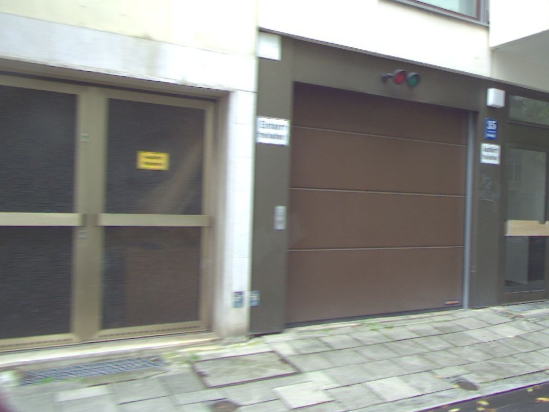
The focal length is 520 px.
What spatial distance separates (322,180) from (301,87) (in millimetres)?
969

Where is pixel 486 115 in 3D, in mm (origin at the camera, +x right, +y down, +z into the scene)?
(2700, -1109, 6409)

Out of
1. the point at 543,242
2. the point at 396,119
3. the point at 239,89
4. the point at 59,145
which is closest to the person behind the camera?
the point at 59,145

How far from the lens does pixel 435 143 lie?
6.32 m

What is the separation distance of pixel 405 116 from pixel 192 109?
2.52 metres

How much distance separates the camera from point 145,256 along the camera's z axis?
16.3 feet

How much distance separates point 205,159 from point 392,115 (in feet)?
7.58

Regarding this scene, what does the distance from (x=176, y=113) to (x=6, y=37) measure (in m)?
1.50

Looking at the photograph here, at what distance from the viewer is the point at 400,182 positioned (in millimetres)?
6096

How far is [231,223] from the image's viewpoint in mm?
4959

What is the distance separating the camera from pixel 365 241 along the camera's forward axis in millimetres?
5925

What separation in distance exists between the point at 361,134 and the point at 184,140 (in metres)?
1.95

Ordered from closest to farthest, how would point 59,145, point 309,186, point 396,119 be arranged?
point 59,145 → point 309,186 → point 396,119

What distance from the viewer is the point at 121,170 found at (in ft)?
16.0

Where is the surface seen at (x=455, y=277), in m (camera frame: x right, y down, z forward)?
(2.32, 0.88, 6.48)

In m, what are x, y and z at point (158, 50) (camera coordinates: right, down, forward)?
(-0.98, -1.28, 4.64)

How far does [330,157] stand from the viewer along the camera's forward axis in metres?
5.73

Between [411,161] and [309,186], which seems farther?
[411,161]

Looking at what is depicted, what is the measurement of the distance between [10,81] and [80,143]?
0.67 metres

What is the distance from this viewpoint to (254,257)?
16.6 feet

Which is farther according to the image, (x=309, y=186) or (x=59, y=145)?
(x=309, y=186)

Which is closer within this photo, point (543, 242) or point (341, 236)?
point (341, 236)

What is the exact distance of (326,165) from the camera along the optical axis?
5.63m
